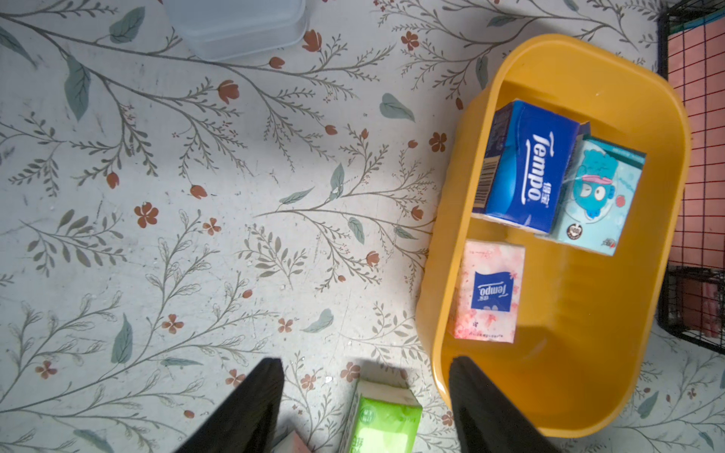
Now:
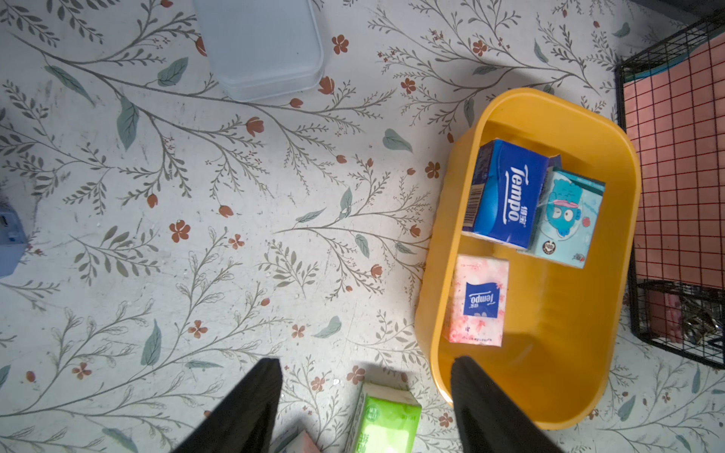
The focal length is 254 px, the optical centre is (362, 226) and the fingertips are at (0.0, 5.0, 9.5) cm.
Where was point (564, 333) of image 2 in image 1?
[586, 327]
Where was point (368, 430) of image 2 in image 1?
[363, 434]
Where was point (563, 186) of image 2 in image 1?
[595, 158]
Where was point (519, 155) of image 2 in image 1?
[543, 120]
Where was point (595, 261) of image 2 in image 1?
[628, 247]
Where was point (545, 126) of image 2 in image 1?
[574, 85]
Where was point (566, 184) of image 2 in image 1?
[598, 156]
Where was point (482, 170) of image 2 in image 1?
[497, 139]
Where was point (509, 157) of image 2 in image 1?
[531, 122]
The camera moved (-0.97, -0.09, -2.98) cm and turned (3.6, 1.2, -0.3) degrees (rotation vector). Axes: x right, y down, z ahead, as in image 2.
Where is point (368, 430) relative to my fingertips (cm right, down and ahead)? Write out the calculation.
Same point in image 1: (363, 434)
Lens distortion: small
Without the rotation = (363, 434) rotated by (-3.6, -1.2, 0.3) degrees = (356, 462)
Disparity in y = 462 - 430 = 32 px
Pixels from centre = 462 - 226 = 236 px
Depth = (focal length · move down - pixels from centre · move ahead) / disparity = (254 · (-0.09) - 236 · (-2.98)) / 32 = (-22.86 - (-703.28)) / 32 = 680.42 / 32 = 21.3 cm
Right of the camera ≈ 0.6 cm
Down from the camera ≈ 16.1 cm
From the fingertips = (right, down, depth) - fingertips = (0.6, 16.1, 21.3) - (0.0, 5.0, 9.5) = (0.6, 11.1, 11.8) cm
Between the fingers? no
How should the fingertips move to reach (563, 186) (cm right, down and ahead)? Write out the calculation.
Same point in image 1: (595, 158)
Lens distortion: small
Without the rotation = (595, 158) rotated by (-3.6, -1.2, 0.3) degrees = (582, 177)
Disparity in x = 582 - 563 = 19 px
Pixels from centre = 582 - 362 = 220 px
Depth = (focal length · move right - pixels from centre · move ahead) / disparity = (254 · (-0.97) - 220 · (-2.98)) / 19 = (-246.38 - (-655.6)) / 19 = 409.22 / 19 = 21.5 cm
Right of the camera ≈ 17.1 cm
Down from the camera ≈ -3.2 cm
From the fingertips = (right, down, depth) - fingertips = (17.1, -3.2, 21.5) - (0.0, 5.0, 9.5) = (17.1, -8.2, 12.0) cm
Between the fingers? no
